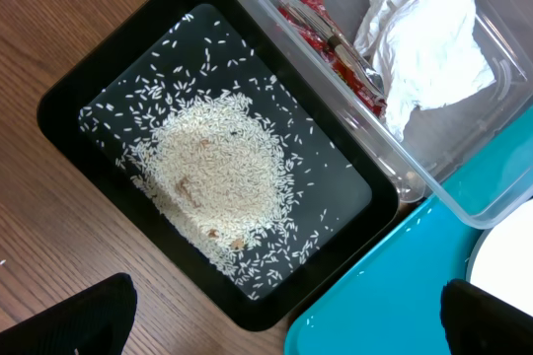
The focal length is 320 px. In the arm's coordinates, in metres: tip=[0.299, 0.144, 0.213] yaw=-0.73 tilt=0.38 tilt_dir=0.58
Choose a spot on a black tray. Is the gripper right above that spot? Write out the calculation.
Black tray: at (97, 72)
Where the gripper would land: (266, 194)
Offset right in the image: about -0.144 m
Offset up in the image: about 0.107 m
Image right, in the arm's axes = (cos(yaw), sin(yaw)) = (cos(-0.73), sin(-0.73)) = (0.745, -0.667)
Image up, in the arm's axes = (-sin(yaw), cos(yaw)) = (0.667, 0.745)
Move = offset right * image right + offset up * image up = -0.144 * (0.745, -0.667) + 0.107 * (0.667, 0.745) = (-0.036, 0.176) m
New position = tip + move = (0.299, 0.144) + (-0.036, 0.176) = (0.263, 0.320) m
Distance to move = sqrt((-0.036)^2 + 0.176^2) = 0.180 m
Lined up (within 0.02 m)? 0.180 >= 0.02, so no
